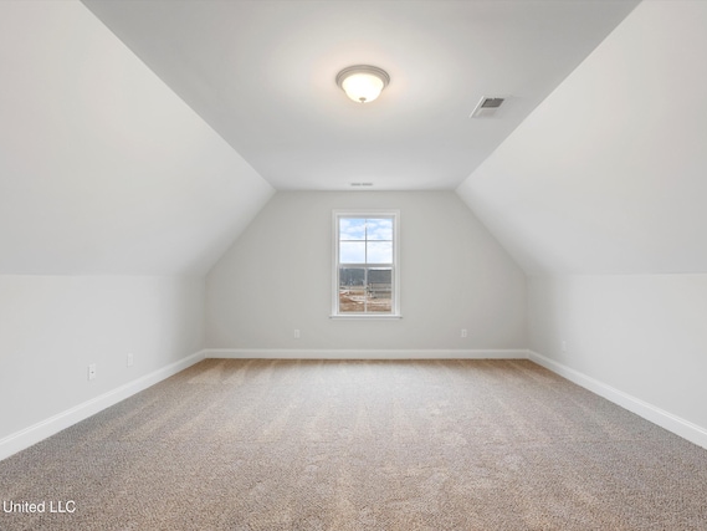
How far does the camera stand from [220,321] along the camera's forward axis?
5.59 m

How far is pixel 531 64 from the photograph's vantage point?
2.27m

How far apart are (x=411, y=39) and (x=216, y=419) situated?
117 inches

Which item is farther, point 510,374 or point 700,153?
point 510,374

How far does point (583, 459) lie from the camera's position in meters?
2.43

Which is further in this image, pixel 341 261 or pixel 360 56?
pixel 341 261

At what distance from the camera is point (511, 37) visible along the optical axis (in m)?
2.04

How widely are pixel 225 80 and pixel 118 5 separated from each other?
727mm

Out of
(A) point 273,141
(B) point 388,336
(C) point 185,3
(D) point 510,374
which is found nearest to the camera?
(C) point 185,3

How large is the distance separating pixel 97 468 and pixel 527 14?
3.34 meters

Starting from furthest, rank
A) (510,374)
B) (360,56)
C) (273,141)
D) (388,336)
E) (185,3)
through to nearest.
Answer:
(388,336), (510,374), (273,141), (360,56), (185,3)

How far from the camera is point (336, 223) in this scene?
18.4 feet

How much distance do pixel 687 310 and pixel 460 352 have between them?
2.96 meters

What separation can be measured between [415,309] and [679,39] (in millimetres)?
4172

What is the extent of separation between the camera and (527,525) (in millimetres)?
1804

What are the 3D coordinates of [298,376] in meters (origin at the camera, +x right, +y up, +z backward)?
(-0.62, -1.26, -4.59)

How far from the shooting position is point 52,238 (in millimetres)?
2646

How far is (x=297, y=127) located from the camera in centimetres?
324

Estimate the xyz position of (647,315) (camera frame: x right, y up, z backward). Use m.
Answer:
(2.38, -0.40, -3.18)

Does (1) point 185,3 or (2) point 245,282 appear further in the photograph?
(2) point 245,282

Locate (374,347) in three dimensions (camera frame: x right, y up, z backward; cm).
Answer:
(30, -113, -553)

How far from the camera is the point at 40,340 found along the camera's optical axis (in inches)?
112

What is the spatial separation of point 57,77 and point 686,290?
401 centimetres
